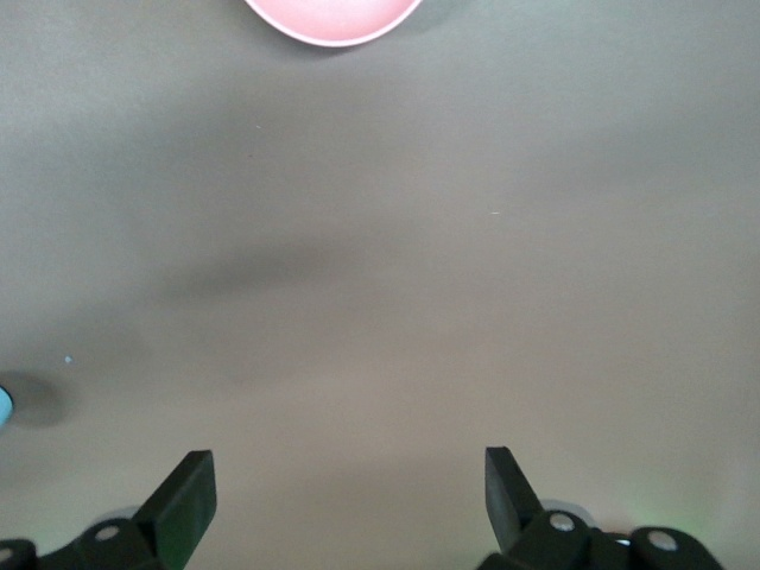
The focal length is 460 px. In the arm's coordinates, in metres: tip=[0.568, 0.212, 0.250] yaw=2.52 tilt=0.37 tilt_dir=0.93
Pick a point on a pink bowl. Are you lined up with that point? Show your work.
Pink bowl: at (321, 23)
Going straight down, the gripper lands at: (368, 219)
Error right in the picture ≈ -0.026 m
Error up in the picture ≈ 0.143 m
Picture right, in the arm's axes = (cos(yaw), sin(yaw)) = (cos(2.52), sin(2.52)) = (-0.813, 0.582)
Picture up, in the arm's axes = (-sin(yaw), cos(yaw)) = (-0.582, -0.813)
Move = error right * picture right + error up * picture up = -0.026 * (-0.813, 0.582) + 0.143 * (-0.582, -0.813) = (-0.062, -0.131) m
New position = tip + move = (0.568, 0.212) + (-0.062, -0.131) = (0.506, 0.081) m
Length of the move = sqrt((-0.062)^2 + (-0.131)^2) = 0.145 m
Lined up (within 0.02 m)? 0.145 >= 0.02, so no
